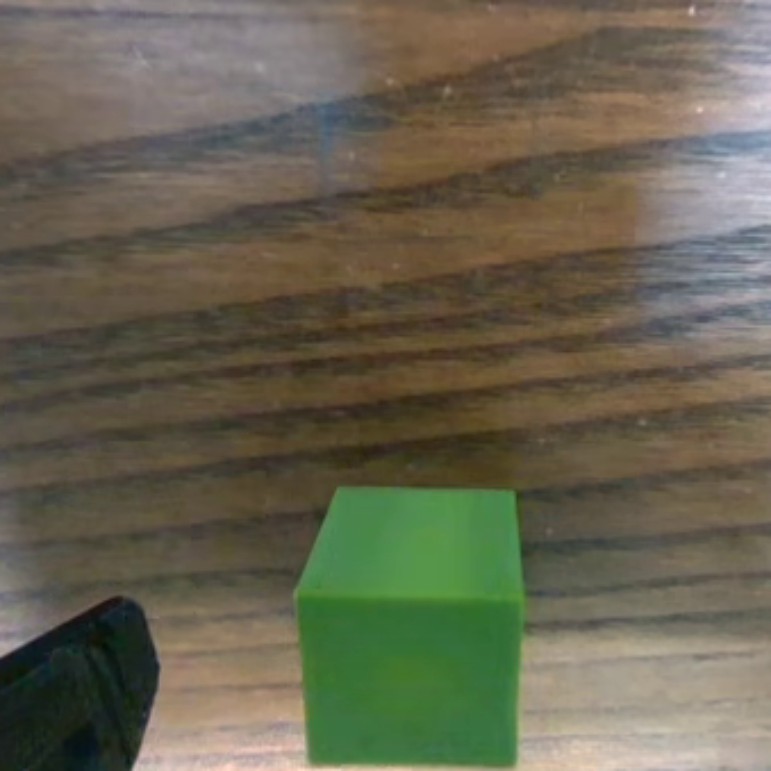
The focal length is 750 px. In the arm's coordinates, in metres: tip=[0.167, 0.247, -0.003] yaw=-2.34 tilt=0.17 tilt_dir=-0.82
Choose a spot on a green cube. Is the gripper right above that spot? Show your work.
Green cube: pixel (412, 626)
Spot straight below the gripper: (485, 645)
Offset right in the picture ≈ -0.008 m
Offset up in the picture ≈ 0.011 m
Picture right, in the arm's axes = (cos(yaw), sin(yaw)) = (cos(-2.34), sin(-2.34)) = (-0.696, -0.718)
Picture up, in the arm's axes = (-sin(yaw), cos(yaw)) = (0.718, -0.696)
Move = offset right × picture right + offset up × picture up = -0.008 × (-0.696, -0.718) + 0.011 × (0.718, -0.696) = (0.013, -0.002) m
New position = tip + move = (0.167, 0.247) + (0.013, -0.002) = (0.180, 0.245) m
Length of the move = √(0.013² + (-0.002)²) = 0.013 m
Lined up (within 0.02 m)? 0.013 < 0.02, so yes
